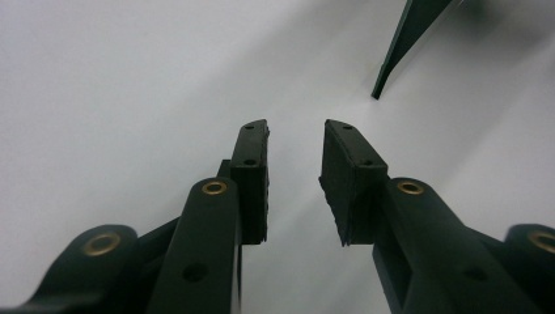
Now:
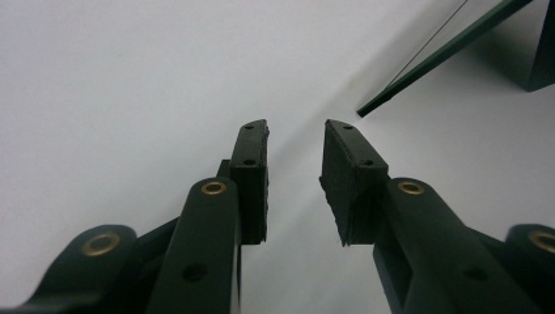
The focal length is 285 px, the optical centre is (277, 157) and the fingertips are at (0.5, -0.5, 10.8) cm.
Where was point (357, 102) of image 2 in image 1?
[371, 85]
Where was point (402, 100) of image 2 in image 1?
[413, 82]
